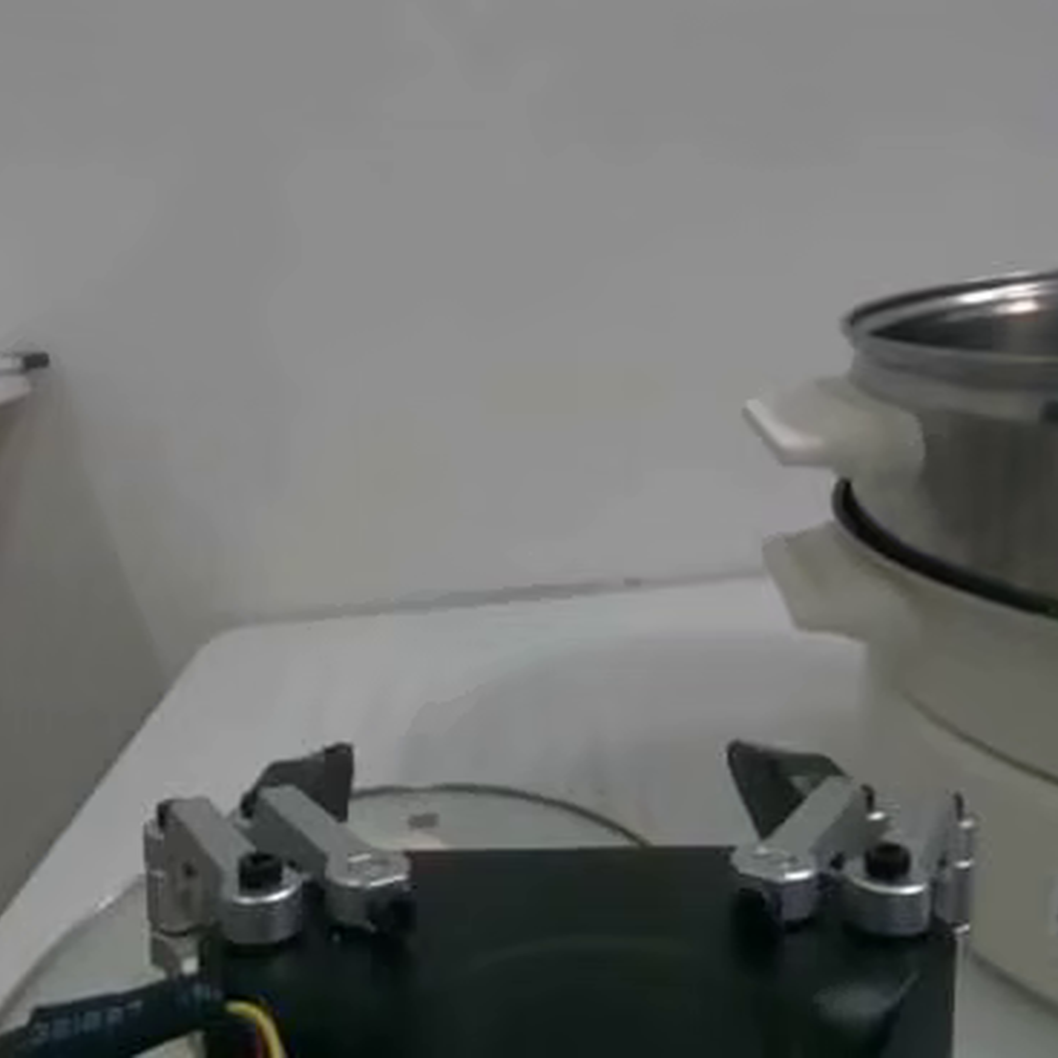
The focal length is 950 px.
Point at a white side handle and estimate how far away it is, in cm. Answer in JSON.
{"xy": [826, 426], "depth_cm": 32.2}
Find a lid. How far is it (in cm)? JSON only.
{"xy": [438, 817], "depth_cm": 46.5}
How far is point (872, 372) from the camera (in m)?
0.33
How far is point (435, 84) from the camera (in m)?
0.64
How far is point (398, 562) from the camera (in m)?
0.74
